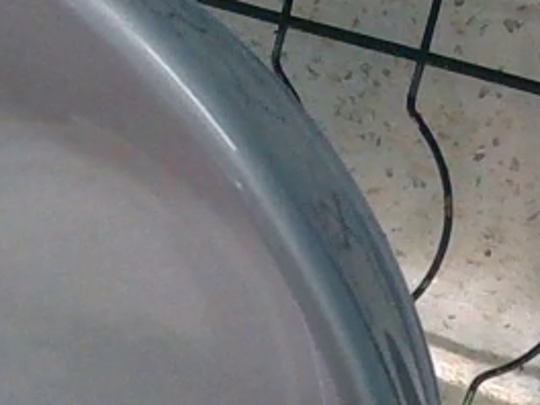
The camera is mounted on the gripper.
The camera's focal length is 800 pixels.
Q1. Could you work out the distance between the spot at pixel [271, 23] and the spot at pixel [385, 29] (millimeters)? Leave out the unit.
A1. 32

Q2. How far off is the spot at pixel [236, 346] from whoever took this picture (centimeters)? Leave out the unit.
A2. 12.2

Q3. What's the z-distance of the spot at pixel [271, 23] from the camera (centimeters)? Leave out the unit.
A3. 22.6

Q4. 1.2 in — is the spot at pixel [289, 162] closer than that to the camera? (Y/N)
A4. N

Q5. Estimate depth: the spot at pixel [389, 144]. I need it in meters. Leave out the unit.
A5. 0.221

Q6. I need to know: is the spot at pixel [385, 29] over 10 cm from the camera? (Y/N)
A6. Y

